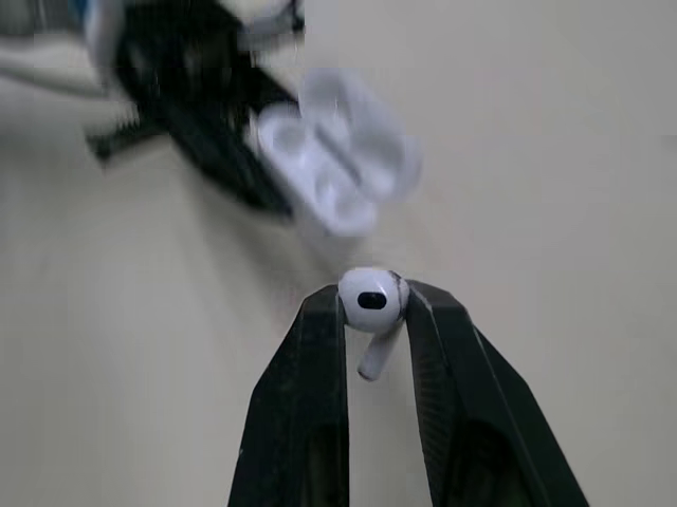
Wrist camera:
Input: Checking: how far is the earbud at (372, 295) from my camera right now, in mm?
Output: Close to 95 mm.
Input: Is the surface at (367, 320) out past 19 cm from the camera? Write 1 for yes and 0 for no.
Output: 0
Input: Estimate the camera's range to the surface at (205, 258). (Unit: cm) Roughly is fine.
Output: About 26 cm.
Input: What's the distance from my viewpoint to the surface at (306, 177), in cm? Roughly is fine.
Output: The surface at (306, 177) sits about 15 cm away.
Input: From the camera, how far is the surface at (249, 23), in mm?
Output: 184 mm, roughly.
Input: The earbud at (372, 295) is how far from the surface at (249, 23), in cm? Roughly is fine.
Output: 15 cm
